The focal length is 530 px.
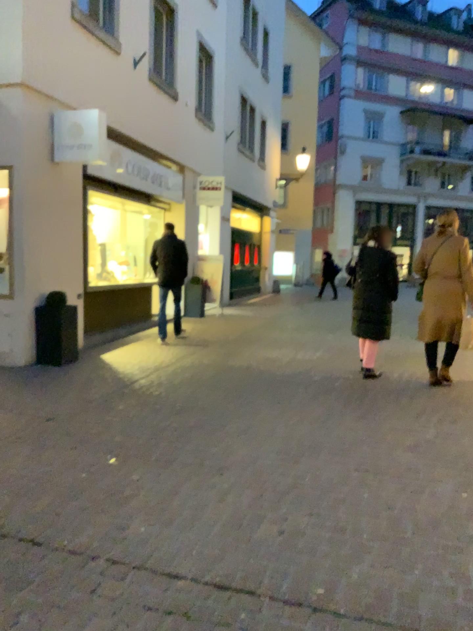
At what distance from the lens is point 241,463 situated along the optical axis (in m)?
3.27

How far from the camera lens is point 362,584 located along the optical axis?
6.63 feet

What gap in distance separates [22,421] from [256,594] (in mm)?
2902

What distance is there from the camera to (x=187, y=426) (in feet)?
13.2

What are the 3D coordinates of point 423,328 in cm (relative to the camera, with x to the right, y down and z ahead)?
(172, 18, 482)

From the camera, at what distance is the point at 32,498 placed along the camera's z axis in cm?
288

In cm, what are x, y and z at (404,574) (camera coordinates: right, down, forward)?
(66, 104, 207)

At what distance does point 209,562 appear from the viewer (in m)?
2.21

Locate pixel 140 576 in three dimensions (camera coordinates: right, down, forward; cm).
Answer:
(-39, 109, 213)

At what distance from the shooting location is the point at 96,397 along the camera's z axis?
493 centimetres

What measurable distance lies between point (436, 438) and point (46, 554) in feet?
8.33

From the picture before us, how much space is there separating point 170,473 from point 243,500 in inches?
22.7

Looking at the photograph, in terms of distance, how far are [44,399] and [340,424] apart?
2.72 metres

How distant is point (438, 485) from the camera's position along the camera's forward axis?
2.85 meters

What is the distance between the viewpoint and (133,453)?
3484mm

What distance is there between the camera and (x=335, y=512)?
259cm
